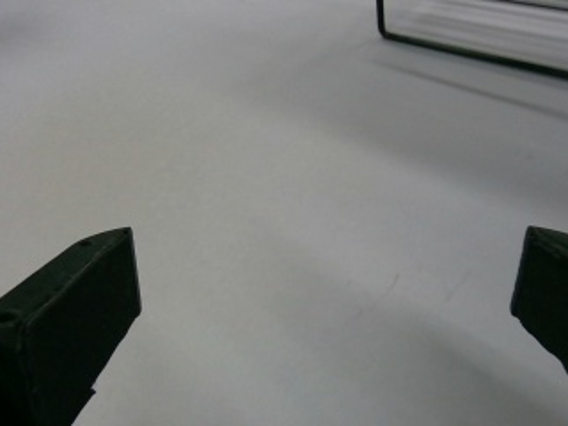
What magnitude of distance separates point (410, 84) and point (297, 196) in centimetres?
9.2

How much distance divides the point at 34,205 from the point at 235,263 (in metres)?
0.132

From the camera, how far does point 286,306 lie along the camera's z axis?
0.479ft

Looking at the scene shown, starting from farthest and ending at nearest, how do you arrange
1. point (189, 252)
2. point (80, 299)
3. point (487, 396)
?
point (189, 252)
point (487, 396)
point (80, 299)

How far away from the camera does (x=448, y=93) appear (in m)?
0.196

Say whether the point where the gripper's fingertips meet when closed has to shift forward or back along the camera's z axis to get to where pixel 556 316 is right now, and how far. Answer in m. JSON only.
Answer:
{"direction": "back", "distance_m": 0.036}

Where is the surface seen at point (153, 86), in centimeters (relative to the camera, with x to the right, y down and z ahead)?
(-8.9, -8.7, 26.3)

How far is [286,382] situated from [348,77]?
168 mm

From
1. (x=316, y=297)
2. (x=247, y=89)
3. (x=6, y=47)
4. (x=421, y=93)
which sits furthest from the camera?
(x=6, y=47)

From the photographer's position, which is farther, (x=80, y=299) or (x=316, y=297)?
(x=316, y=297)

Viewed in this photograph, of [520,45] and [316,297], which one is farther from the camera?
[520,45]

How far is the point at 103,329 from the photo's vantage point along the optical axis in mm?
78

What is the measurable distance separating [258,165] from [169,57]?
0.144 m

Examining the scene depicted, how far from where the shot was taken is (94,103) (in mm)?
265

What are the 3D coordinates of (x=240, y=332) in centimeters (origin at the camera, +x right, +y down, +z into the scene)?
(-1.6, 4.5, 14.4)

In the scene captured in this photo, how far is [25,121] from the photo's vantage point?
0.892 ft

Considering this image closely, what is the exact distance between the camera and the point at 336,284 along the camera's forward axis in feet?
0.482

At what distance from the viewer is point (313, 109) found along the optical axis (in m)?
0.211

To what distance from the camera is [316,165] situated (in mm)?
186

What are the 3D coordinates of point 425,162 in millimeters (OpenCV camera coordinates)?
(64, -23, 173)

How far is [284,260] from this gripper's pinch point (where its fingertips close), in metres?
0.049

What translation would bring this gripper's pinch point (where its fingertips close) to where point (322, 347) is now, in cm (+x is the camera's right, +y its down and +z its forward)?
(0.3, 4.0, 2.2)

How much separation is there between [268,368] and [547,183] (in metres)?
0.130

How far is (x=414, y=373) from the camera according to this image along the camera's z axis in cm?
12.3

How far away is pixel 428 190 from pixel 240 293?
0.294 feet

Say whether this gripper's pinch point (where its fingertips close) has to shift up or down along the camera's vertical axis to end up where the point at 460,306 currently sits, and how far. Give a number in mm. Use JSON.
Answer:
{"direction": "down", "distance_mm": 26}
